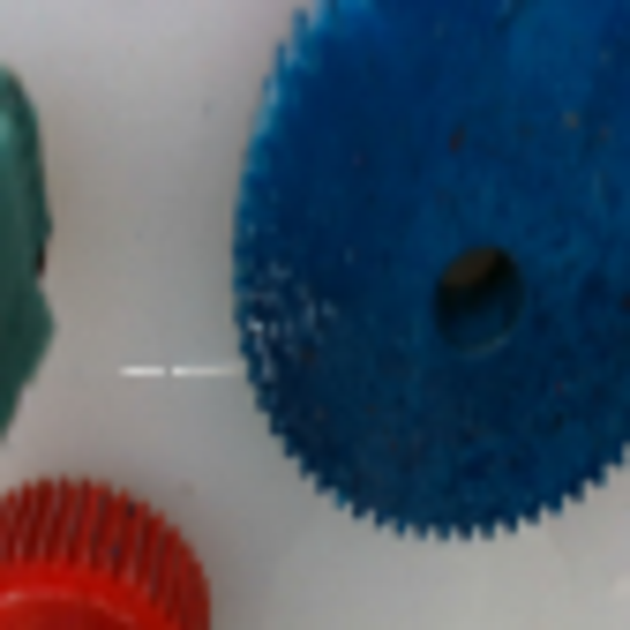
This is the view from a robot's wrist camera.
Which is closest to the camera between point x=48, y=93 and point x=423, y=48?
Point x=423, y=48.
Estimate how far point x=408, y=93 lies from point x=423, y=48 in the physical scene.
Approximately 0.018 m.
Depth reading at point x=228, y=318?
Approximately 0.281 m.
Is point x=408, y=93 more in the foreground than point x=243, y=93? Reply YES or NO.
YES.
Tell me the distance from the viewpoint to point x=491, y=131.
Approximately 0.218 m.
